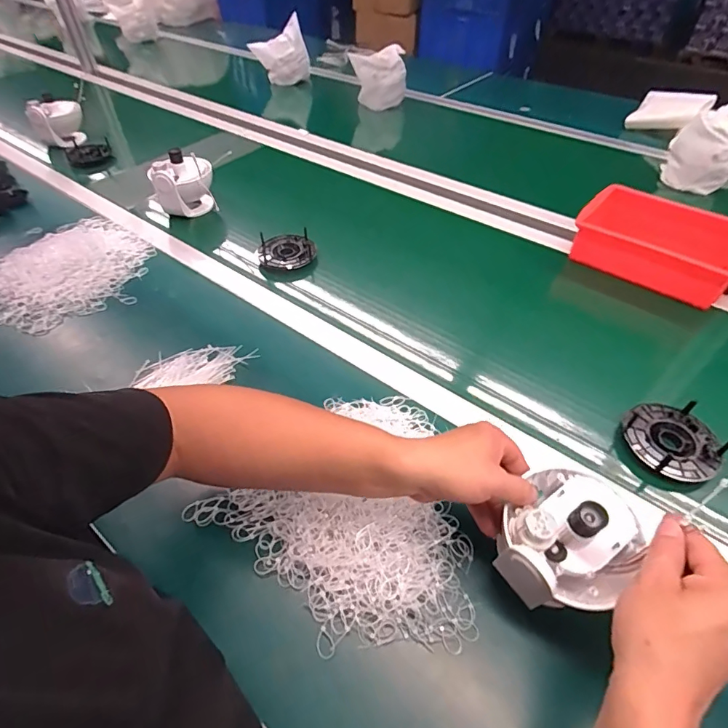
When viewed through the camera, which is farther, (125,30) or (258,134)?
(125,30)

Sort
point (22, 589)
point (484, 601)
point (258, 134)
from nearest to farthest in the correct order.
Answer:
point (22, 589), point (484, 601), point (258, 134)

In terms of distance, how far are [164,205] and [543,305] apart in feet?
2.493

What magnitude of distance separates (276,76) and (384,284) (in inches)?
33.28

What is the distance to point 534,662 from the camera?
0.385 m

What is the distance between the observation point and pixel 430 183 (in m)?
0.982

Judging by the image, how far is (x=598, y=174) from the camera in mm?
1130

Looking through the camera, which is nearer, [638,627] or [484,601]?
[638,627]

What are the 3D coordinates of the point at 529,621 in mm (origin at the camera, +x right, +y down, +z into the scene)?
(148, 231, 407)

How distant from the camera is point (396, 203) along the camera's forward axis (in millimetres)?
999

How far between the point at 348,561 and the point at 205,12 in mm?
2494

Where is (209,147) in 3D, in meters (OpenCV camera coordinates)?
(-0.402, -0.563, 1.161)

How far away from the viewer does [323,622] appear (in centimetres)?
40.4

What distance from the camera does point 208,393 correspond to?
0.392 m

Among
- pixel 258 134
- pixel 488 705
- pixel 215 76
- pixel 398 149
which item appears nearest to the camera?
pixel 488 705

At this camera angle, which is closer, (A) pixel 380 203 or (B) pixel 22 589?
(B) pixel 22 589

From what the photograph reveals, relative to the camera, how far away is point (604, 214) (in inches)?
31.19

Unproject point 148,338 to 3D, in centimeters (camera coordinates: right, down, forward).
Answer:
(-31.9, -3.8, 66.1)

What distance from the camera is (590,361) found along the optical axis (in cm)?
88.8

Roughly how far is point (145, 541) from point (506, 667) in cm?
35.2

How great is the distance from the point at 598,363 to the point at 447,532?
0.590 meters

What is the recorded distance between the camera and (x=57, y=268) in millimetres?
725

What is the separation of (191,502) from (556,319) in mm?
744
